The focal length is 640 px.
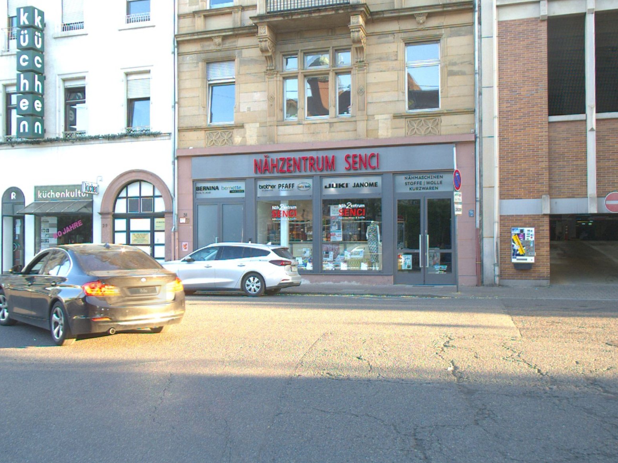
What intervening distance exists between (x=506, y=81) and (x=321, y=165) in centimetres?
642

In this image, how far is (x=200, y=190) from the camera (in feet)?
75.9

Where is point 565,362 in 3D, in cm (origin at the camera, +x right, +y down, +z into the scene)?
(294, 143, 742)

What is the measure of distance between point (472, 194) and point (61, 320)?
47.7 ft

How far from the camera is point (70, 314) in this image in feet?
29.7

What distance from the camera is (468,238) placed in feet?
67.2

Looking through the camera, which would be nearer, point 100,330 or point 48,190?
point 100,330

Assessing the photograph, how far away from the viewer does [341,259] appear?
72.3ft

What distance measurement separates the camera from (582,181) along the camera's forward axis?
19807 mm

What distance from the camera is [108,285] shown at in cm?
856

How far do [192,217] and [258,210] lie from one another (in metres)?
2.44

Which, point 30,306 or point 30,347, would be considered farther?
point 30,306

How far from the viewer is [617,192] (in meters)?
19.4

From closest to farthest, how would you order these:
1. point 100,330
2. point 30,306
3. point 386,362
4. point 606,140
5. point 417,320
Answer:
point 386,362 → point 100,330 → point 30,306 → point 417,320 → point 606,140

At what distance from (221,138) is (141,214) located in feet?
13.8

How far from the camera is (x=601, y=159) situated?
19692 millimetres

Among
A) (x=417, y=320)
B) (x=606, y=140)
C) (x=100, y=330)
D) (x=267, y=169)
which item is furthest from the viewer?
(x=267, y=169)

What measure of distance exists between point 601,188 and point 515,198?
2.48 metres

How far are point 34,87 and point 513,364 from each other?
71.9 ft

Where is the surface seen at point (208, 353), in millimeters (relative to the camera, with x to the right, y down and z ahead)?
(-1316, 1525, 8342)

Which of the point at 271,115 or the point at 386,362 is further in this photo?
the point at 271,115

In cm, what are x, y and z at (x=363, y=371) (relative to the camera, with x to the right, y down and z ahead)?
(60, 148, 713)

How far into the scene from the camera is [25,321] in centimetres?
1061
